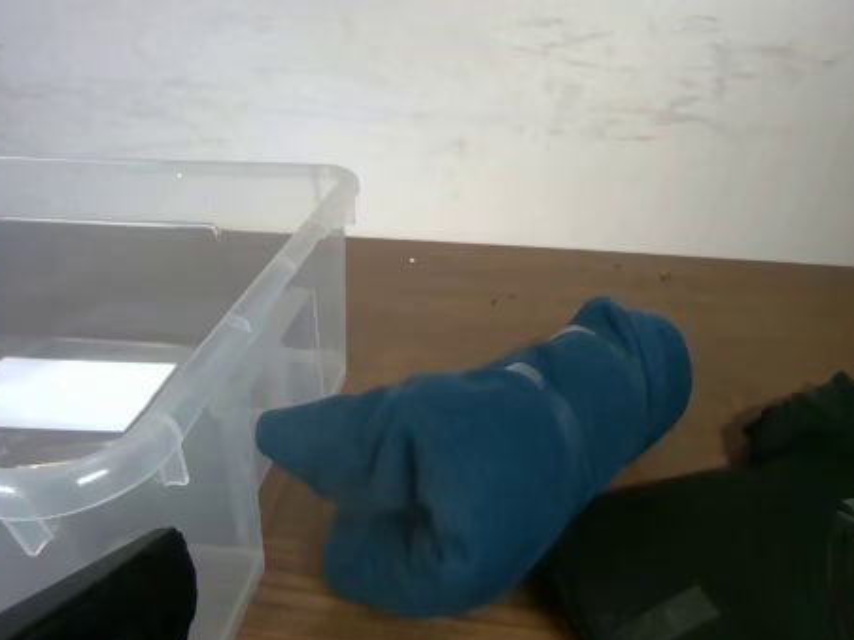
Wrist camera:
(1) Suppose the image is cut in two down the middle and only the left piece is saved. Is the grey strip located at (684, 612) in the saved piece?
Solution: No.
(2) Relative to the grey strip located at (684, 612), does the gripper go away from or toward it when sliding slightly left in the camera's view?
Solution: Away from.
